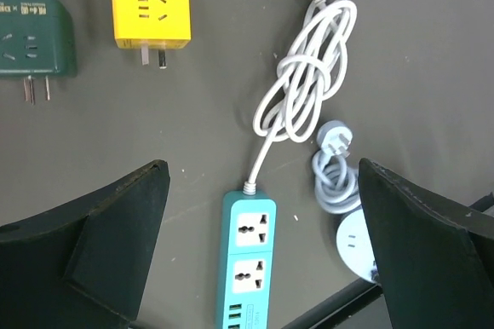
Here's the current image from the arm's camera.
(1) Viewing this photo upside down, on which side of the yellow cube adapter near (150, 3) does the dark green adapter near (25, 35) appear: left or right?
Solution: Right
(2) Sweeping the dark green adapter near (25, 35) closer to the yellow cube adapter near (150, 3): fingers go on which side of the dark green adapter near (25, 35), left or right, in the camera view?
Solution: Left
